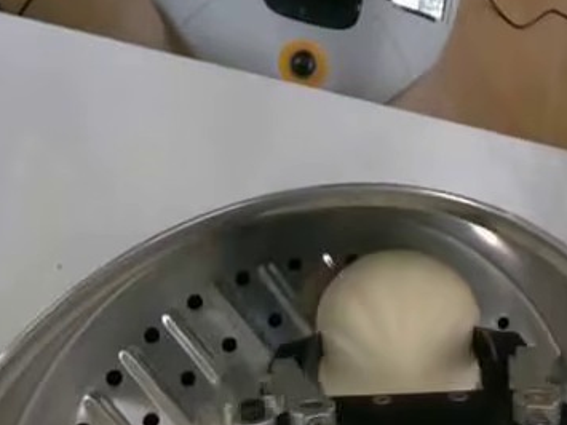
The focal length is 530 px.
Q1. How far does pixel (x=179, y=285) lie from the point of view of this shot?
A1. Depth: 23.8 centimeters.

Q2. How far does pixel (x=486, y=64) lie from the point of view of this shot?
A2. Depth: 120.0 centimeters.

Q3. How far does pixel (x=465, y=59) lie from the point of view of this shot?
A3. Depth: 119.4 centimeters.

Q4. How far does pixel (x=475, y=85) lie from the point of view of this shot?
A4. Depth: 119.6 centimeters.

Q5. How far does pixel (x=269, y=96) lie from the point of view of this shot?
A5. Depth: 39.4 centimeters.

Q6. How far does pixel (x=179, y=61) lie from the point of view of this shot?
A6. Depth: 38.7 centimeters.

